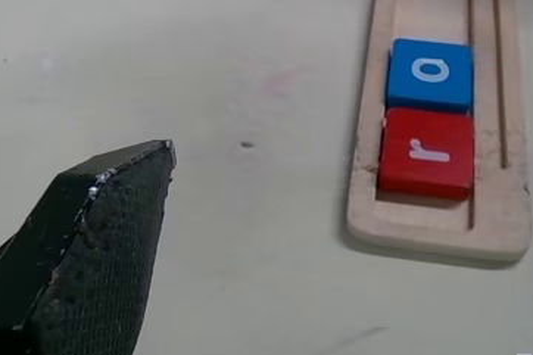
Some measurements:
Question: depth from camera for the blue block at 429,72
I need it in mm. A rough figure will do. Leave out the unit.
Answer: 215

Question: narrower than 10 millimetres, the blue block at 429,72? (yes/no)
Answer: No

